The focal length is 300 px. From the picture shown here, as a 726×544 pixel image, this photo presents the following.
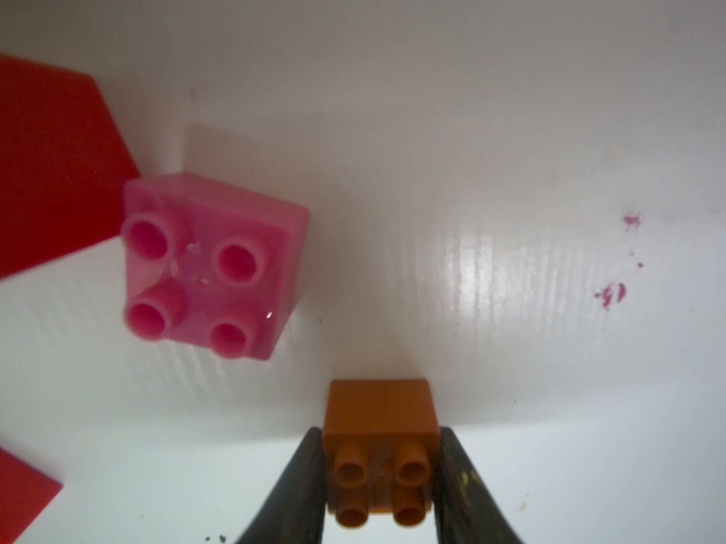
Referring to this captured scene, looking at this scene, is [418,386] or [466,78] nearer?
[466,78]

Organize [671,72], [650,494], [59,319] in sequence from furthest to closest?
[650,494]
[59,319]
[671,72]

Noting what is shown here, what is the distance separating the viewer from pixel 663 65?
62 mm

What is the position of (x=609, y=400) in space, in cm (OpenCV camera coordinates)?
(8.3, 4.0, 9.7)

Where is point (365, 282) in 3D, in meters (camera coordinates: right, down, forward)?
(0.001, 0.003, 0.083)

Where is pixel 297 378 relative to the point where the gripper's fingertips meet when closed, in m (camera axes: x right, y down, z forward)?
(-0.026, -0.019, 0.001)

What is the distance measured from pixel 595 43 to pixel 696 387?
0.107m

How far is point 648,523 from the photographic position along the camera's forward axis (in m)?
0.120

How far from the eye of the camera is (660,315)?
0.277 ft

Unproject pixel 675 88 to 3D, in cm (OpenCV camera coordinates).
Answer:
(7.0, -3.9, 6.4)

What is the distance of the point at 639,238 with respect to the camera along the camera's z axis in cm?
7.6

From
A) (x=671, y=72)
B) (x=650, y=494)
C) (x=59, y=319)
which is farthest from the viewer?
(x=650, y=494)

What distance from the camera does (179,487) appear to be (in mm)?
114

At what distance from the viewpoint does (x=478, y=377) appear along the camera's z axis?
9.4cm

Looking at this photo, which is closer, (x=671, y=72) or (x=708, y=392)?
(x=671, y=72)

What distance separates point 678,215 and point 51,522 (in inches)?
9.02

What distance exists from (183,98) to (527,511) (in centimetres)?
17.1

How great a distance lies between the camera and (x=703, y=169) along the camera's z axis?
0.228ft

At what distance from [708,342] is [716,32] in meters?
0.080

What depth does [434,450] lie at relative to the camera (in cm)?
7.9

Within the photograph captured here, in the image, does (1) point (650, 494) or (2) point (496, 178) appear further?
(1) point (650, 494)

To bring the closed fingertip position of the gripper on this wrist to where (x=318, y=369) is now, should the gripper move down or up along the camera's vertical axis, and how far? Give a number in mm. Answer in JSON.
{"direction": "up", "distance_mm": 22}

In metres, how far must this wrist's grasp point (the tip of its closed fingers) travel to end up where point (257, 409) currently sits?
0.041

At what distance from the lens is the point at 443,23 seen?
2.42 inches

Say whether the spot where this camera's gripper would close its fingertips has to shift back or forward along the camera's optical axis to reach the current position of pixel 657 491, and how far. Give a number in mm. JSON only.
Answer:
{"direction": "forward", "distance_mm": 17}

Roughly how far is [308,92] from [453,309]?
63 millimetres

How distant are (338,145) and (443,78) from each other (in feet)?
0.088
